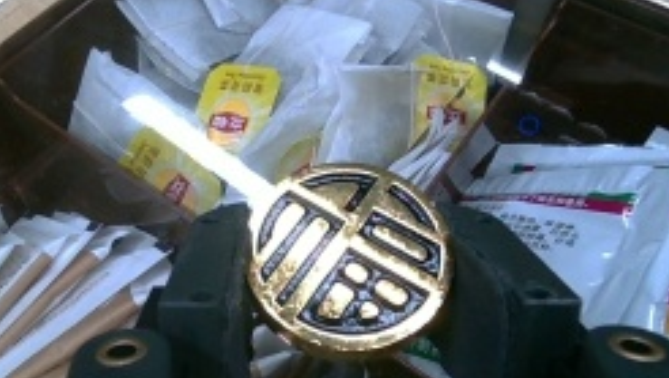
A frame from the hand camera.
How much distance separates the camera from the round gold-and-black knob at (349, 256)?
Estimated at 9.3 cm.

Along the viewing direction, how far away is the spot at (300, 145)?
Its depth is about 16.5 cm.

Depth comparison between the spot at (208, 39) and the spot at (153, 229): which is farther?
That would be the spot at (208, 39).

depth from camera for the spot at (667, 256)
Close to 14.7 cm.

